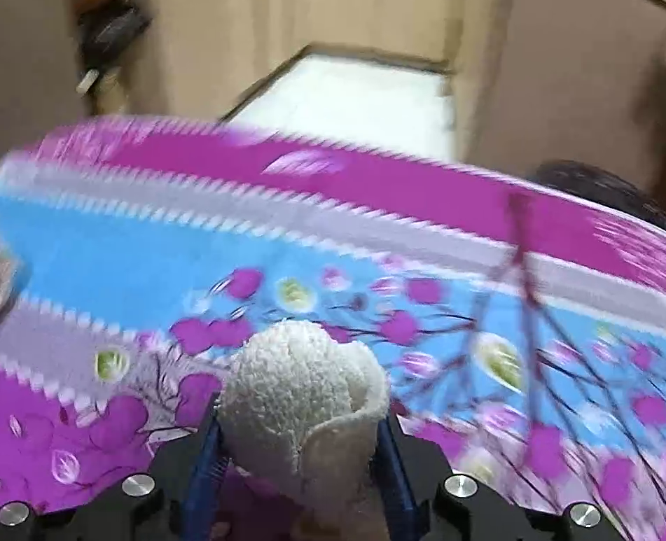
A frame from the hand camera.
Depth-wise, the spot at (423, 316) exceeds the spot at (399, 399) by 3.4 centimeters.
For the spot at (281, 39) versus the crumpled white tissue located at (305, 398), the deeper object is the spot at (281, 39).
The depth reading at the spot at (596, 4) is 62.6 centimeters.
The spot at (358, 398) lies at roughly 10.2 centimeters from the camera.
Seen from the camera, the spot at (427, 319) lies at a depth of 19.6 centimeters.
